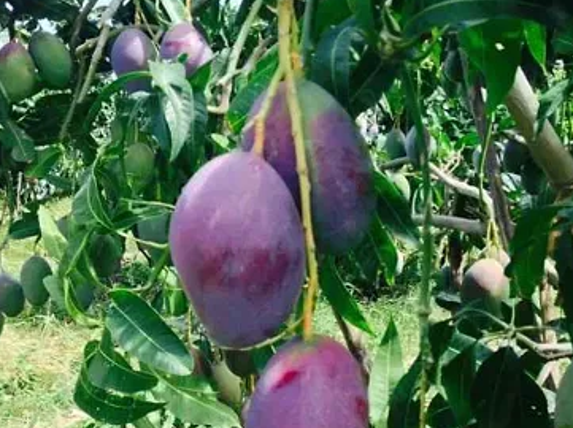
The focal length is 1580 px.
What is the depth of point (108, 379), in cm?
157.0
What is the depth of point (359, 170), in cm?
116.1
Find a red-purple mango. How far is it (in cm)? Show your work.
Pixel: (238, 249)
Edges: (229, 154), (248, 346)
Span in the image = sqrt((248 - 229)^2 + (346 - 154)^2) = 193 px
True span: about 13.7 cm
Depth = focal length * true span / span in the image = 1580 * 13.7 / 193 = 112.2 cm
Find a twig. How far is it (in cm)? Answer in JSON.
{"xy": [235, 61], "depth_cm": 176.5}
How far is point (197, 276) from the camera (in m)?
1.13
